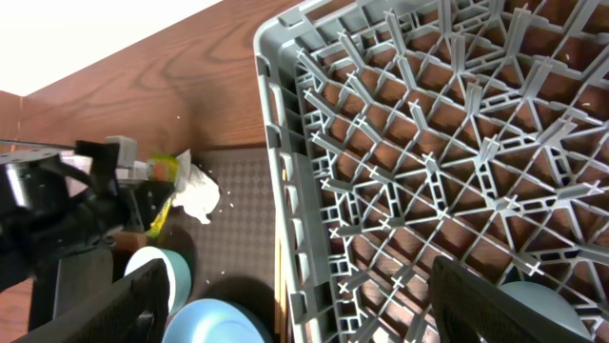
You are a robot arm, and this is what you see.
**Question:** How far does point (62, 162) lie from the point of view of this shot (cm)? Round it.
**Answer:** I'd estimate 34 cm.

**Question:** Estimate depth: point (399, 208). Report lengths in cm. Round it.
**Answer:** Maybe 36 cm.

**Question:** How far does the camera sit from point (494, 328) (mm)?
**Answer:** About 67 mm.

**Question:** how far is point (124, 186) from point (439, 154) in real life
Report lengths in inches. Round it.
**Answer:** About 16 in, straight-line.

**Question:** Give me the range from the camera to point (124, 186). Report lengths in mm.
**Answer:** Looks like 408 mm.

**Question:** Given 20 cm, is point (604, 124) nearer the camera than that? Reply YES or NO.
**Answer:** NO

